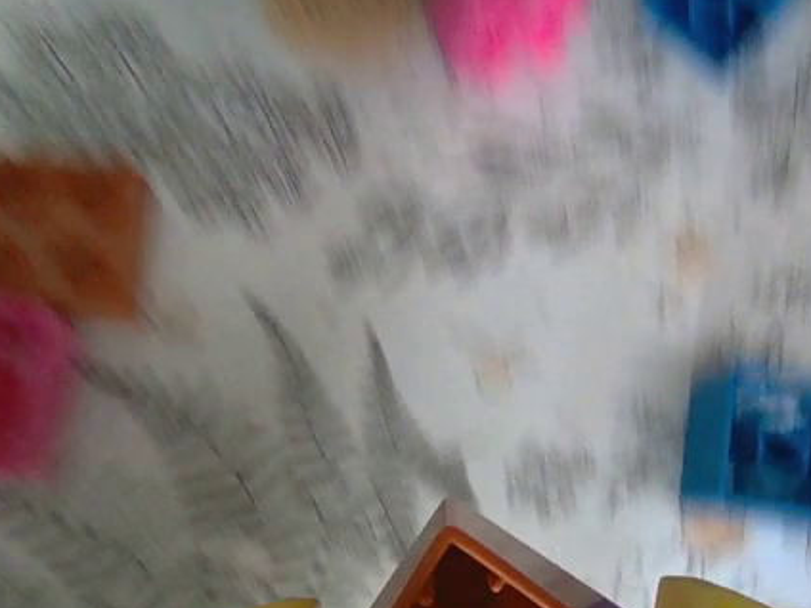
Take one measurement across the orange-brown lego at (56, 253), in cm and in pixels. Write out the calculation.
Actual size: about 2.9 cm
Edges: (52, 306), (65, 163)
Apparent size = sqrt((65 - 52)^2 + (306 - 163)^2) = 144 px
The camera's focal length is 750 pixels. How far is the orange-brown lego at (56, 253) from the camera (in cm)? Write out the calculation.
Distance from the camera = focal length * actual size / apparent size = 750 * 2.9 / 144 = 15.1 cm
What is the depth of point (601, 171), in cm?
19.5
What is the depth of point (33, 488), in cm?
15.4
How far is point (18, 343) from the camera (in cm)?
13.9
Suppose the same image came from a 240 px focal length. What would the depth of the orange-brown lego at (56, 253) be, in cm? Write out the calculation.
Distance from the camera = focal length * actual size / apparent size = 240 * 2.9 / 144 = 4.8 cm
